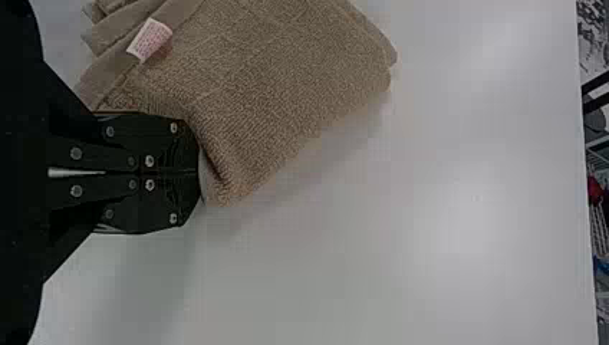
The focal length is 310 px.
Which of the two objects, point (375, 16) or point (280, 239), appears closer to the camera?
point (280, 239)

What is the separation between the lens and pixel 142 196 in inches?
5.92

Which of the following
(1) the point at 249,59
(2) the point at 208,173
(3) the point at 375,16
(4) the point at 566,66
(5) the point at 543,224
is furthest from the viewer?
(4) the point at 566,66

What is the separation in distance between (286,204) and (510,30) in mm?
384

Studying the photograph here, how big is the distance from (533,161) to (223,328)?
1.057ft

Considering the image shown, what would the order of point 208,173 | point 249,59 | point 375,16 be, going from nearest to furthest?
1. point 208,173
2. point 249,59
3. point 375,16

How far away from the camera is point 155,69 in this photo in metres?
0.205

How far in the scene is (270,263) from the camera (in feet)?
0.641

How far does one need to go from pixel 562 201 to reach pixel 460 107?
0.135m

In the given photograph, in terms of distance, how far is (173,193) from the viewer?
0.560 ft

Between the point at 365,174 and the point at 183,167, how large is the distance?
0.434ft

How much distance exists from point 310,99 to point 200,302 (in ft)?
0.504

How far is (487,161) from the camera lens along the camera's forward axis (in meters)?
0.290

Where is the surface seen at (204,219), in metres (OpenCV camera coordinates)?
(-0.065, 0.030, 0.193)

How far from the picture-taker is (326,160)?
23.6cm

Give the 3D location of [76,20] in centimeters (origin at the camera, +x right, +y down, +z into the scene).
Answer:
(-16.0, -10.4, 21.3)

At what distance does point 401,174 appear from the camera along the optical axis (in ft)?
0.832

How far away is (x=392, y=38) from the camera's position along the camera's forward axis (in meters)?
0.314

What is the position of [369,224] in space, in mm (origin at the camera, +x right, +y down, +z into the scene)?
(44, 39, 227)

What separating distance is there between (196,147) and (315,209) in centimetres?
8.9

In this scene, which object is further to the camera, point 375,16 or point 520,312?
point 375,16

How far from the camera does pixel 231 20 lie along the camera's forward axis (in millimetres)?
232

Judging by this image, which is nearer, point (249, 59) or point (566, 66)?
point (249, 59)
